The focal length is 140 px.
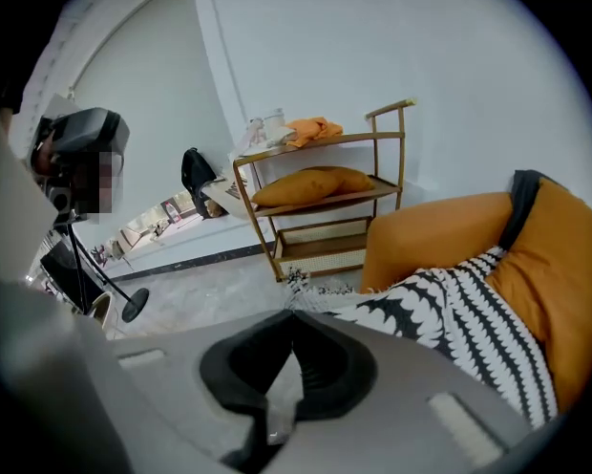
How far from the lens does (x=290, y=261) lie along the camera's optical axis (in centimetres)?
74.0

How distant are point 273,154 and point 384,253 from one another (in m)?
0.45

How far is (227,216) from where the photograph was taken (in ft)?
2.90

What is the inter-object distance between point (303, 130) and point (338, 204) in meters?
0.30

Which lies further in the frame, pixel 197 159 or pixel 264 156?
pixel 197 159

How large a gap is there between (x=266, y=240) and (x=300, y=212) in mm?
502

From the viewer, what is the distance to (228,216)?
0.88 metres

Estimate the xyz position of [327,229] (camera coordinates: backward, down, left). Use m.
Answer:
(-0.971, -0.049, -0.218)

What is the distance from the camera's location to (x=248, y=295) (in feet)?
2.65

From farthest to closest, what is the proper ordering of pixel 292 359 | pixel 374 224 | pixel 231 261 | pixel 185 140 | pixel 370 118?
pixel 231 261, pixel 185 140, pixel 370 118, pixel 292 359, pixel 374 224

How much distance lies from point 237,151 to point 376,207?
0.82 metres

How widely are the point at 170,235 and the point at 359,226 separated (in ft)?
4.69

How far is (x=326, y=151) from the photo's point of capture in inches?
28.16

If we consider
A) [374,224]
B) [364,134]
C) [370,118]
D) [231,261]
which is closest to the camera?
[374,224]

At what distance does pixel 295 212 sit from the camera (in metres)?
0.58

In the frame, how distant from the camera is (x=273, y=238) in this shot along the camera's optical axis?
1004mm

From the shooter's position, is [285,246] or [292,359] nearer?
[292,359]

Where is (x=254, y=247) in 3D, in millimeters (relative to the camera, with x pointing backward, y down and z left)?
(-1067, 83, 315)

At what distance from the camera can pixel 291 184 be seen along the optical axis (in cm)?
49.5

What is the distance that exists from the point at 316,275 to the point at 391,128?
0.98m

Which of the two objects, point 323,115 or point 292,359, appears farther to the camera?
point 323,115

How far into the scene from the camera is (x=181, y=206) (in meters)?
1.08

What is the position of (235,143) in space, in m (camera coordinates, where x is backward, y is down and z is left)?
(-0.657, -0.496, 0.320)
